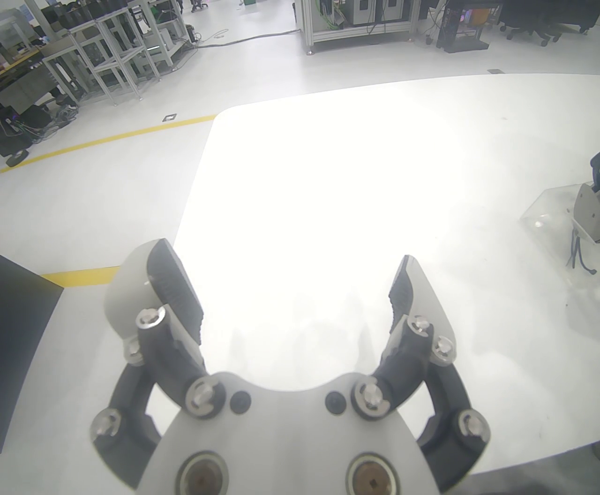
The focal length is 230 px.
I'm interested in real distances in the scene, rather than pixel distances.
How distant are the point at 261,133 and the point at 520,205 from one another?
1.309 ft

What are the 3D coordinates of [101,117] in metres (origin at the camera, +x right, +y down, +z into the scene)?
(-2.154, -1.468, 2.384)

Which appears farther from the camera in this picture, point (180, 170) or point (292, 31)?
point (292, 31)

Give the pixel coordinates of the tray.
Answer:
[545,210]

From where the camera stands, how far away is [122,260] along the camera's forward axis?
1.190m

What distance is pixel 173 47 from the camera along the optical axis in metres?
3.006

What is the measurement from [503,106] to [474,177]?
23.0cm

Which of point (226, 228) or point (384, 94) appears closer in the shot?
point (226, 228)

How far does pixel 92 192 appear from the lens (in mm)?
1596

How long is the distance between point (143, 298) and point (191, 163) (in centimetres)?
177.1

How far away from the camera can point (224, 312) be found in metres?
0.225

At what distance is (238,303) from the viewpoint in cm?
22.9

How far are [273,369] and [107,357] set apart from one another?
1123 mm

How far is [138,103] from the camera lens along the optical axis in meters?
2.425

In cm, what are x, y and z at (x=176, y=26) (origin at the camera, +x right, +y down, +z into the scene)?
(-176.3, -336.5, 315.1)

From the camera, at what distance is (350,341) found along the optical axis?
0.637ft

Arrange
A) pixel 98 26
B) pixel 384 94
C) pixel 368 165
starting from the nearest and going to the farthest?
pixel 368 165, pixel 384 94, pixel 98 26

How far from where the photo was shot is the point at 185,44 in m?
3.374
